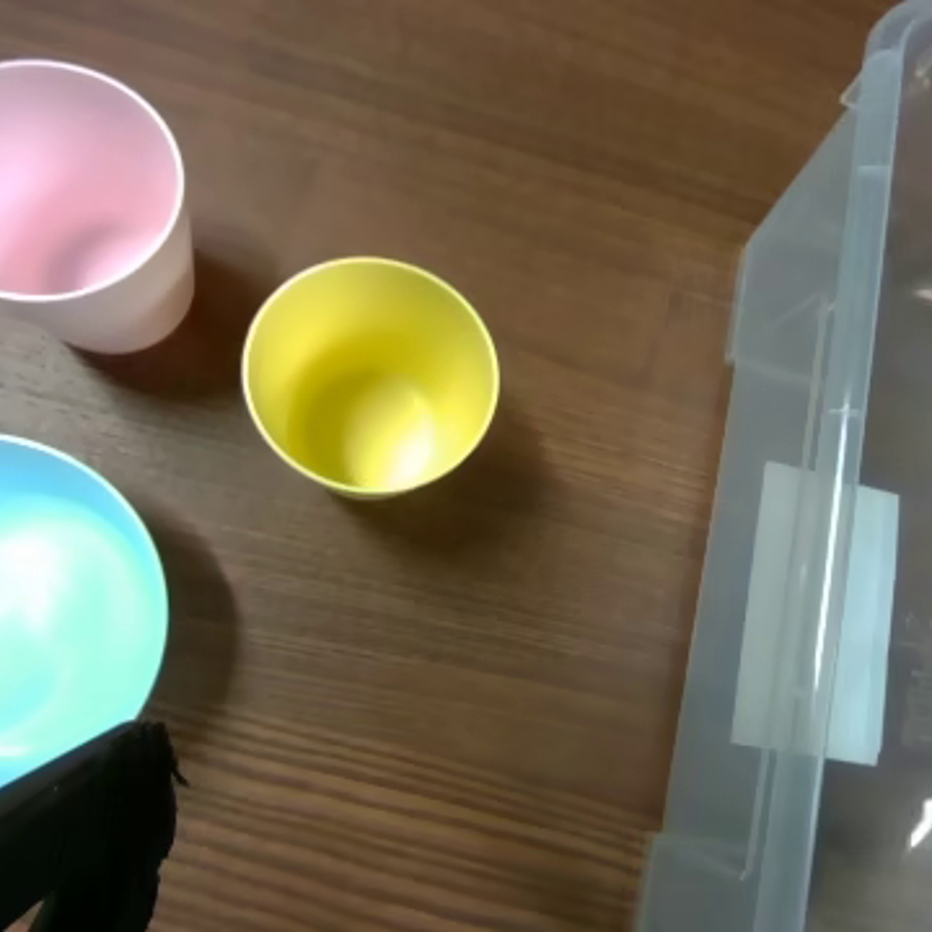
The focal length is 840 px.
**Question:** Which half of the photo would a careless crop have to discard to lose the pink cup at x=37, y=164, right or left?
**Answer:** Left

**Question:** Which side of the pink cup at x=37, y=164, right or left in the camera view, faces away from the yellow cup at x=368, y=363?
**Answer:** Left

